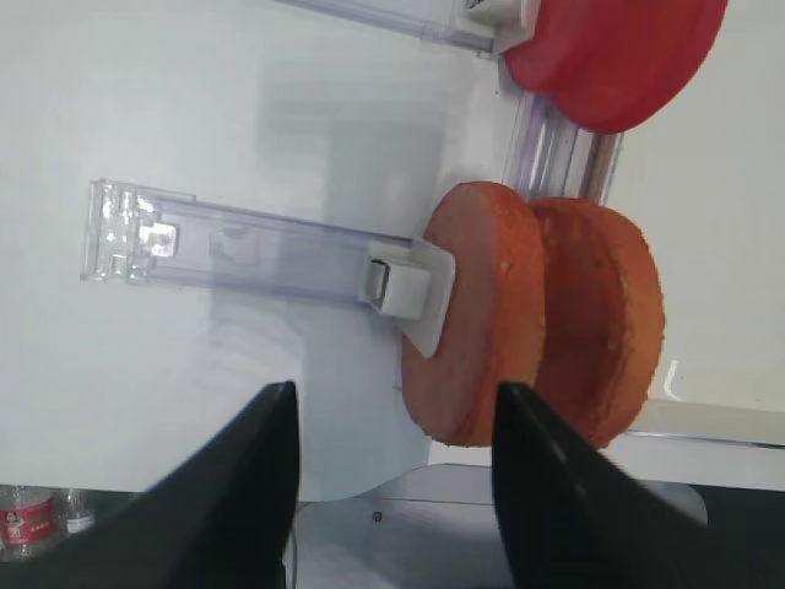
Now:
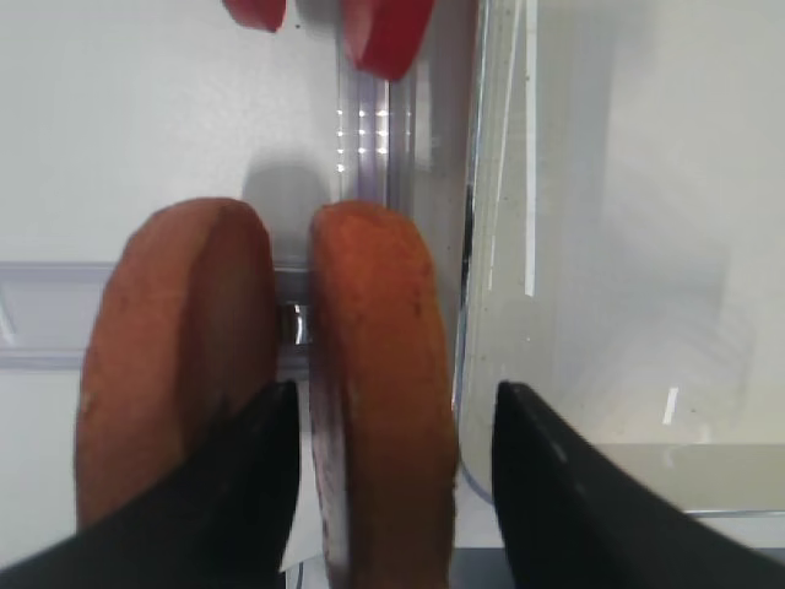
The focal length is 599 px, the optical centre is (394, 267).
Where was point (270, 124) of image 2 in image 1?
[465, 147]
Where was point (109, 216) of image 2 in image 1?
[346, 190]
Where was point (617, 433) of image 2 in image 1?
hidden
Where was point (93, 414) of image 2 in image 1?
[510, 273]
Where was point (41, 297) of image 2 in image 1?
[280, 241]
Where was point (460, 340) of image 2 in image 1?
hidden
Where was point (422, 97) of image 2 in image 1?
[560, 146]
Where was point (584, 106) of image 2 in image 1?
[648, 168]
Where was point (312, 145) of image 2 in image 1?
[487, 165]
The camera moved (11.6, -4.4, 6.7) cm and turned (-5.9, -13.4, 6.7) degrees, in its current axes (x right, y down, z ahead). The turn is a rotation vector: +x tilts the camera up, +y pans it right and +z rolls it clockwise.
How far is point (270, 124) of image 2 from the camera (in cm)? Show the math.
Same point in image 1: (465, 147)
Lens distortion: small
Corrected for the turn = (465, 147) rotated by (5.9, 13.4, -6.7) degrees = (598, 56)
Shift in x = 598 − 270 = 328 px
Pixels from centre = 598 − 394 = 204 px
Depth = (focal length × move right − pixels from centre × move ahead) / shift = (599 × 11.6 − 204 × 6.7) / 328 = (6948.4 − 1366.8) / 328 = 5581.6 / 328 = 17.0 cm
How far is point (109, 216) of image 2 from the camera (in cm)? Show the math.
Same point in image 1: (346, 190)
Lens distortion: small
Corrected for the turn = (346, 190) rotated by (5.9, 13.4, -6.7) degrees = (474, 123)
Shift in x = 474 − 109 = 365 px
Pixels from centre = 474 − 394 = 80 px
Depth = (focal length × move right − pixels from centre × move ahead) / shift = (599 × 11.6 − 80 × 6.7) / 365 = (6948.4 − 536) / 365 = 6412.4 / 365 = 17.6 cm
